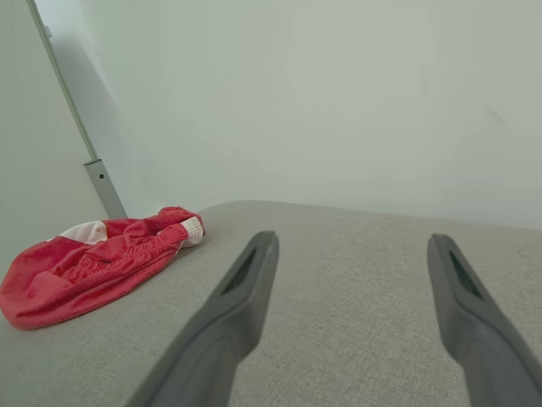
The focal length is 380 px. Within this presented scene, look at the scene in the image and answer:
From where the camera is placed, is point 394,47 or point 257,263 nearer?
point 257,263

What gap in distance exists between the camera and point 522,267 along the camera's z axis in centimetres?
27.7

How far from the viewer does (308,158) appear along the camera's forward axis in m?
0.78

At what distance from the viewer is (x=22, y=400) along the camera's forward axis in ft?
1.09

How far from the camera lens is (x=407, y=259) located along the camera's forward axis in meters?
0.35

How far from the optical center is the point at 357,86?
0.64m

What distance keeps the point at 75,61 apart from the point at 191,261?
3.244ft

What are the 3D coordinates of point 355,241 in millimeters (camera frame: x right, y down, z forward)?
(94, 42, 425)

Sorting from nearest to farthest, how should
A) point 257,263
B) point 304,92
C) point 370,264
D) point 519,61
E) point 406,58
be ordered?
1. point 257,263
2. point 370,264
3. point 519,61
4. point 406,58
5. point 304,92

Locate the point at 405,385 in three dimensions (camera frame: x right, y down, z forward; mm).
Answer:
(79, 109, 214)

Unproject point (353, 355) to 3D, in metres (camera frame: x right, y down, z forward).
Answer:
(0.055, 0.104, 0.253)

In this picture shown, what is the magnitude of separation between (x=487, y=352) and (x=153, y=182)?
122.4cm

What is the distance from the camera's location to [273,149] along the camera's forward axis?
838 mm

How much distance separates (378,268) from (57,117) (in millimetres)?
1043

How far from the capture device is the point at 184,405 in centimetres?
7.2

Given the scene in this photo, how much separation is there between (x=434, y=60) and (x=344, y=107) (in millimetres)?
181

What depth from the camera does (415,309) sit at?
0.27 m

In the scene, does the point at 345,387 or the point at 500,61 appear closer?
the point at 345,387

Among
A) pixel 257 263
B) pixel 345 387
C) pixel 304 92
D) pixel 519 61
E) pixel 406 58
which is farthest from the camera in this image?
pixel 304 92

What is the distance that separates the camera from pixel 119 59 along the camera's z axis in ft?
3.56

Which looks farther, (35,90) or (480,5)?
(35,90)

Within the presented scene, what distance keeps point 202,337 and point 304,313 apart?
0.810ft

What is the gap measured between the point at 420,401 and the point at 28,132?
1.14 meters
